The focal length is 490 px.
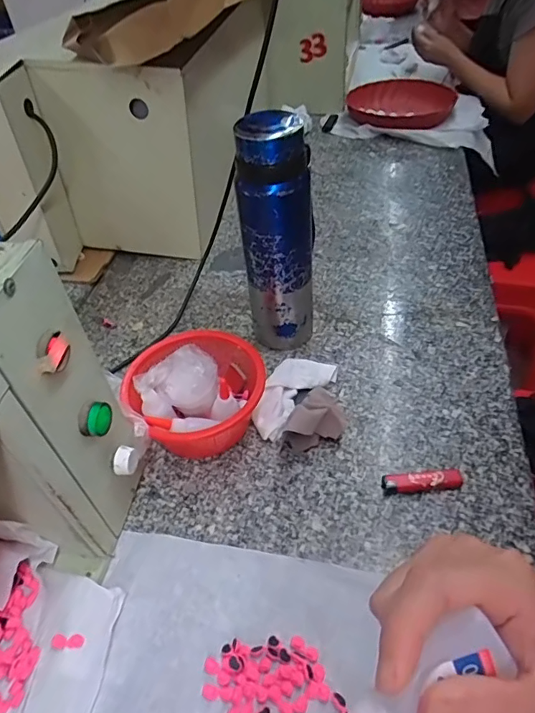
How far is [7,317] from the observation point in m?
0.294

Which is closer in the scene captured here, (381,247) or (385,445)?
(385,445)

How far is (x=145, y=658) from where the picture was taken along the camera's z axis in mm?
400

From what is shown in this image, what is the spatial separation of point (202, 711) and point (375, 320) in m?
0.472

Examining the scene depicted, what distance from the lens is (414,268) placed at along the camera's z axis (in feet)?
2.395

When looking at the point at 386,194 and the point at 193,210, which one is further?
the point at 386,194

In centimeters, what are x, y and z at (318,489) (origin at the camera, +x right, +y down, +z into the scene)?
(5.1, 13.5, 49.5)

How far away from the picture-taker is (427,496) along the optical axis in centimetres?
47.9

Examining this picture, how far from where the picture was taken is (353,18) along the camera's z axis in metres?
1.392

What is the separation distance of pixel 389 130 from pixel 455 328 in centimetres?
59.5

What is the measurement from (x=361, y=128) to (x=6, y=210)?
2.438 ft

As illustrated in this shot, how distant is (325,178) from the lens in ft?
3.104

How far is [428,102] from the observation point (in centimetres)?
104.0

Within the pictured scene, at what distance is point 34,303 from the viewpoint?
314mm

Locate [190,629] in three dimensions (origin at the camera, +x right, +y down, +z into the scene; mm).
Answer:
(-65, 231, 413)

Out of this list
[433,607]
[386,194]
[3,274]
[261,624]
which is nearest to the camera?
[433,607]

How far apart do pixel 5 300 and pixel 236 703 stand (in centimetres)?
33.5

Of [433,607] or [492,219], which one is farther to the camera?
[492,219]

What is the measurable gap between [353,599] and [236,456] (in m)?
0.185

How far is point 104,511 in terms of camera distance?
0.440m

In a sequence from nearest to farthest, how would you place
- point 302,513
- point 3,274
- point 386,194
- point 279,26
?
point 3,274 < point 302,513 < point 386,194 < point 279,26

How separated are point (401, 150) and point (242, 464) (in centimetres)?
77.1

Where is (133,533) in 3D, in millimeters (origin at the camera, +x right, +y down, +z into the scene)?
(-132, 173, 478)
